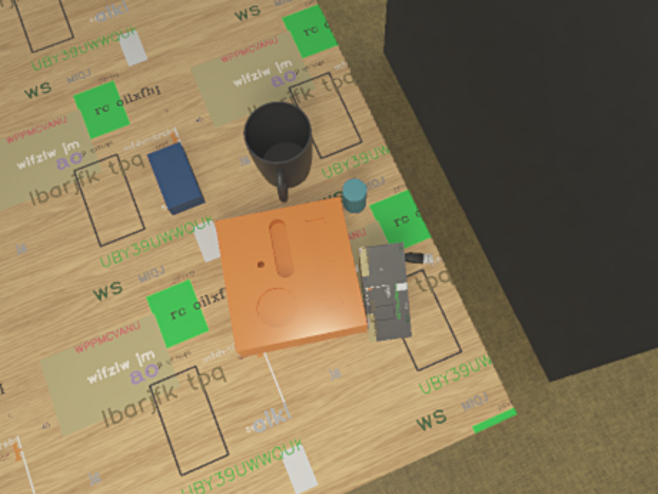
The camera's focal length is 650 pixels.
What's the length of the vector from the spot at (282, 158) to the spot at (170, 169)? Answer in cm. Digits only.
15.0
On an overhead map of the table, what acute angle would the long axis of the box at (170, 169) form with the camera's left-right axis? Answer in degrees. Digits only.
67
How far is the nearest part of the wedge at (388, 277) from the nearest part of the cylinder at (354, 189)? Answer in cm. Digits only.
6.9
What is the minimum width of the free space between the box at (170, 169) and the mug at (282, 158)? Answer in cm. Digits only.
8.2
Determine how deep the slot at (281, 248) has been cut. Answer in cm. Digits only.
1.5
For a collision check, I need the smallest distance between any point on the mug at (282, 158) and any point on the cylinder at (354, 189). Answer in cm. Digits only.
5.4
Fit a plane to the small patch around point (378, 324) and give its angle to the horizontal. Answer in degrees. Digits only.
34
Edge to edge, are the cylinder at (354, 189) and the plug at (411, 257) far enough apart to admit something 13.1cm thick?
no
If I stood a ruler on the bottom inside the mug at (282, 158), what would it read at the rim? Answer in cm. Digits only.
9.6
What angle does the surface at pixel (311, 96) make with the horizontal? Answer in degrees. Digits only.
0
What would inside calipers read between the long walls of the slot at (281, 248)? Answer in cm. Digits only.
2.2
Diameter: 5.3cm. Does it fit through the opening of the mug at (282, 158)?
yes
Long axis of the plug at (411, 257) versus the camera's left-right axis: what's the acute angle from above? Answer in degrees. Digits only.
5
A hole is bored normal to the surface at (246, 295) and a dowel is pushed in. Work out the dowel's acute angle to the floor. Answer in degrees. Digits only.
90
